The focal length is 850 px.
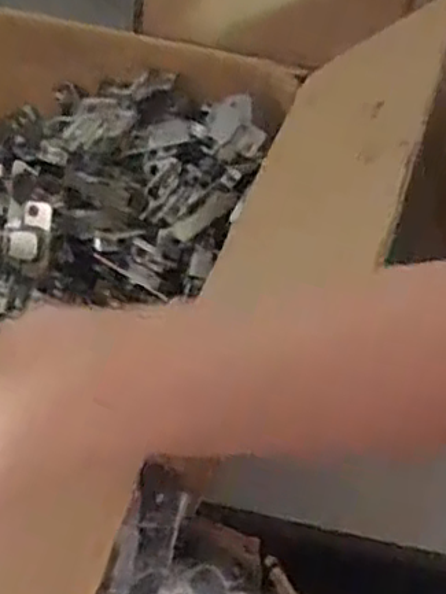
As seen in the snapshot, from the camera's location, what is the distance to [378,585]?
598mm

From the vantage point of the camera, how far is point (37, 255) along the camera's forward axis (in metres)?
0.604

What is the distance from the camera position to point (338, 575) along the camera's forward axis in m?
0.602

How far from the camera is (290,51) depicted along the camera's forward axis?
761mm

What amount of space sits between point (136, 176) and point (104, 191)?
28 mm

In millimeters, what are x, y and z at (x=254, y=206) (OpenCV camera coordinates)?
(16, -47, 434)

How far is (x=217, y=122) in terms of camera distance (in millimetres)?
619

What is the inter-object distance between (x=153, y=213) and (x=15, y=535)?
278mm

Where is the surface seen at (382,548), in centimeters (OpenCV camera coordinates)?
(10.9, 17.2, 58.7)

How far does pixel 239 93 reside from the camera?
0.657 metres

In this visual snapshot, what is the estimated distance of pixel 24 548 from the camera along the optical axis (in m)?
0.417

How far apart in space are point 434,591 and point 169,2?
575mm

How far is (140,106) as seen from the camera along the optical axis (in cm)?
64.9

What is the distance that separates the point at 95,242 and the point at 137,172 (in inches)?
2.73

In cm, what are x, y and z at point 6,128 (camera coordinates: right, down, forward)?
(-19.7, -15.4, 77.2)

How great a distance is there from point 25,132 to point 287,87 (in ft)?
0.847

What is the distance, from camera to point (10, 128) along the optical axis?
77.1 centimetres

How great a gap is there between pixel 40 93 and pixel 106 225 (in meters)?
0.195
